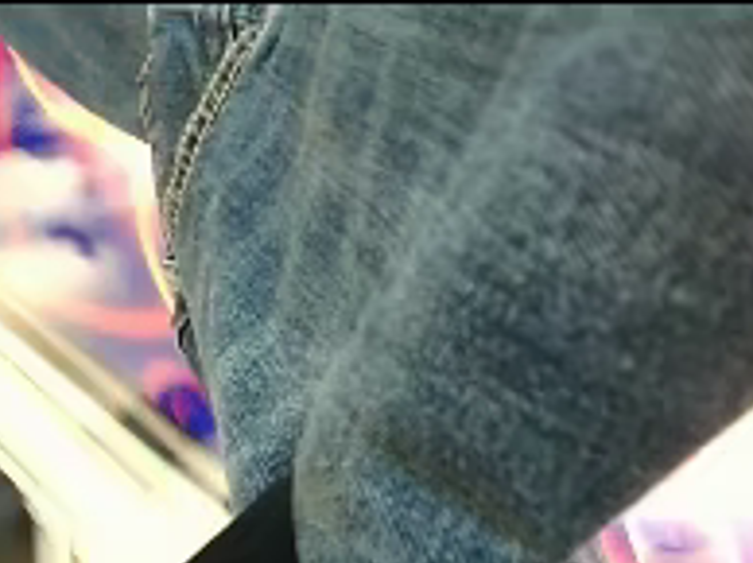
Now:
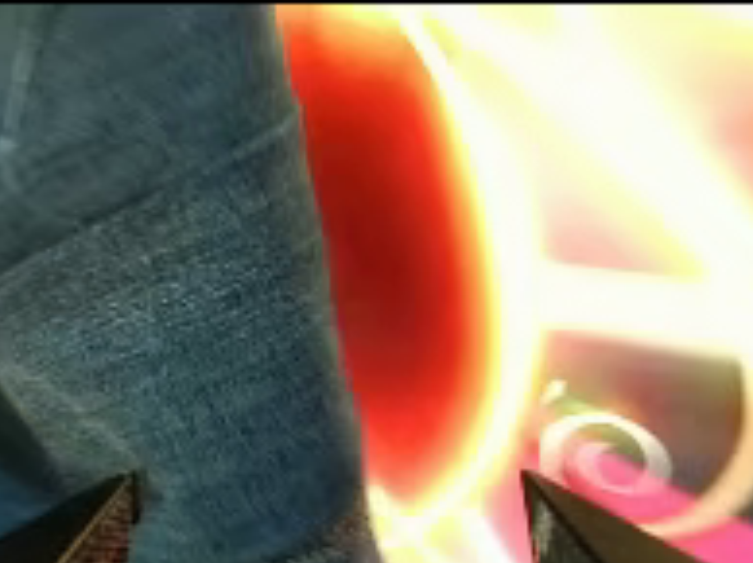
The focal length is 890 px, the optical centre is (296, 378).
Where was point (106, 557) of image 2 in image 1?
on the gripper
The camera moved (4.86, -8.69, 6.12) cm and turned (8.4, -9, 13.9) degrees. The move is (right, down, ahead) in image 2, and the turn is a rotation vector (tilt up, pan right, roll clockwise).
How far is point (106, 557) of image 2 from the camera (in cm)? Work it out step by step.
Same point in image 1: it moves with the camera, so can't triangulate
Depth ≈ 14.8 cm
